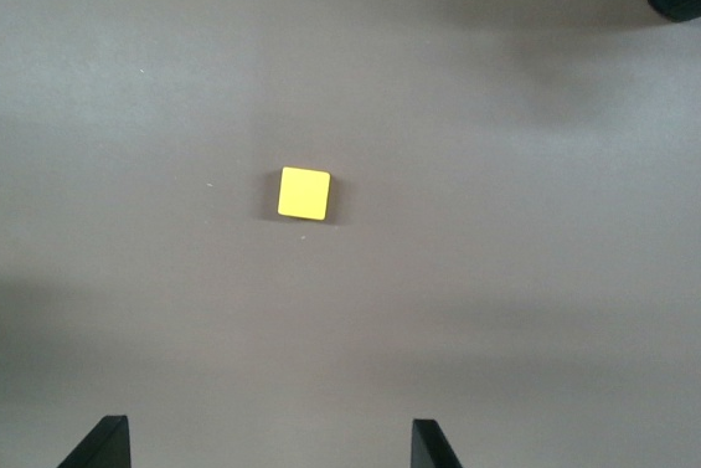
**Question:** Estimate how much forward motion is left before the fingertips draw level with the yellow block. Use a full sentence.
**Answer:** Along the tool axis, the yellow block sits beyond the tool tip by 35.2 cm.

**Question:** Should the end effector go left or right so it's aligned with the yellow block? Use a full sentence.
**Answer:** To grasp the yellow block, the jaws have to slide right.

